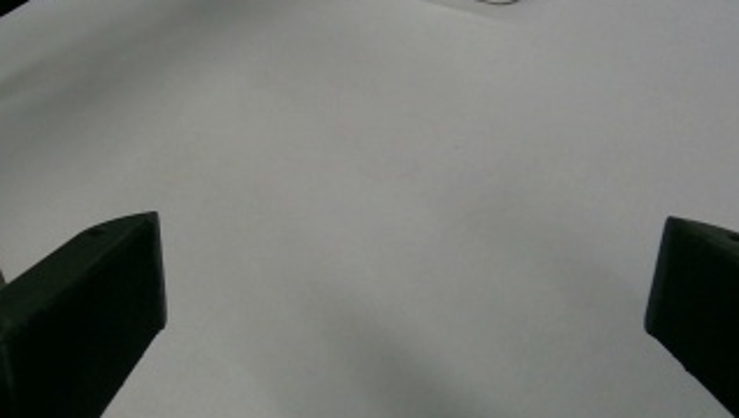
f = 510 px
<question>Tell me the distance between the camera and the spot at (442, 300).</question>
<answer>17.7 centimetres.</answer>
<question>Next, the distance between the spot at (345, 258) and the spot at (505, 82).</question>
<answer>11.0 centimetres.</answer>
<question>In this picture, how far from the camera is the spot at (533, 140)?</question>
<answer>20.6 centimetres.</answer>
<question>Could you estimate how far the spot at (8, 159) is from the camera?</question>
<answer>31.7 centimetres.</answer>
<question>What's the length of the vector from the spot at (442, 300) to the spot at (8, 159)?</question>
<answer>30.2 centimetres.</answer>
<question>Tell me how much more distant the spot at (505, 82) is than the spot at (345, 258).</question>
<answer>3.3 centimetres.</answer>
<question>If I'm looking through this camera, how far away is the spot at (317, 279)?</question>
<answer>19.6 centimetres.</answer>
